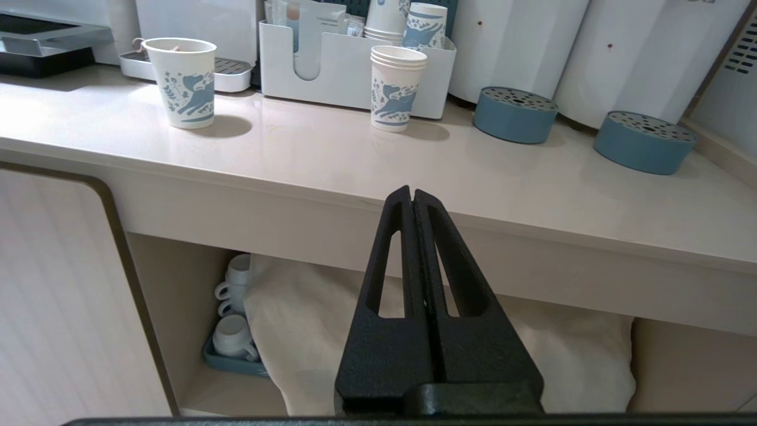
> longest dimension the small squat white ceramic cup at (398, 63)
110 millimeters
> Would the small squat white ceramic cup at (398, 63) make it through a 100 millimeters-wide passage?
yes
> Give me the range from the camera to the small squat white ceramic cup at (398, 63).
484 millimeters
